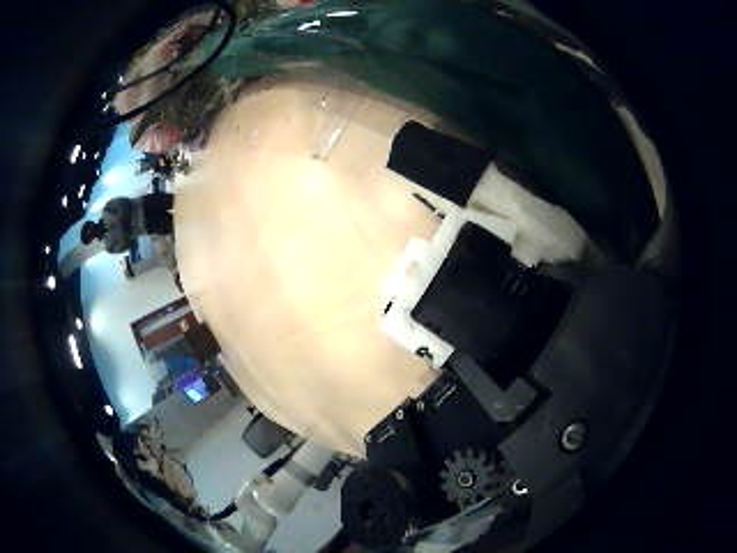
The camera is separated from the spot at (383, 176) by 6.6 cm.
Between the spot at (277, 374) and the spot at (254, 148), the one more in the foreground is the spot at (254, 148).
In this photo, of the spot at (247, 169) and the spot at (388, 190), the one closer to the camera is the spot at (388, 190).
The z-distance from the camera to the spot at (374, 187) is 7.0 cm.
